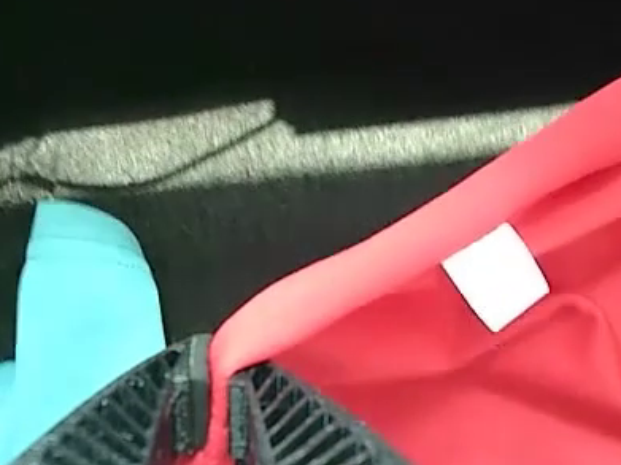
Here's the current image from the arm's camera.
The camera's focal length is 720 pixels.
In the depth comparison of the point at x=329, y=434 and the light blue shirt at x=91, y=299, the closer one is the point at x=329, y=434.
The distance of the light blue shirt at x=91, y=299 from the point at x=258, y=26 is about eleven centimetres.
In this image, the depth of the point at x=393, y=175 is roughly twenty-five centimetres.
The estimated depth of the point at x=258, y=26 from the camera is twenty-six centimetres.
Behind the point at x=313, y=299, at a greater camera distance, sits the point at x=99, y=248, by eleven centimetres.
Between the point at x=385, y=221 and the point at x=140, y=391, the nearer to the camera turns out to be the point at x=140, y=391.
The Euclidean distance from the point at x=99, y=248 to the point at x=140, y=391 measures fourteen centimetres.
